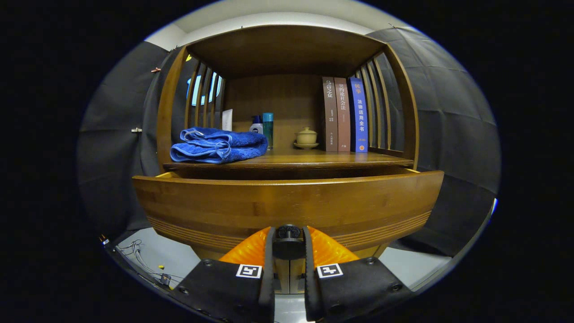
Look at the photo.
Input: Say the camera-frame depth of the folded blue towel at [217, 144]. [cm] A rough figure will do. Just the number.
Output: 24
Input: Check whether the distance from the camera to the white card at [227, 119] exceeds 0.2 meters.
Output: Yes.
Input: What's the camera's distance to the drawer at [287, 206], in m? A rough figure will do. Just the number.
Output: 0.15
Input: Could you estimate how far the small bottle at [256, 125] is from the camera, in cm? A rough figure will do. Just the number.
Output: 49
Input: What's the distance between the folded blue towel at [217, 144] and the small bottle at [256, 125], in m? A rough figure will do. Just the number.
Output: 0.28
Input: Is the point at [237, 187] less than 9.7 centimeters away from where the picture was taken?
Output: No.
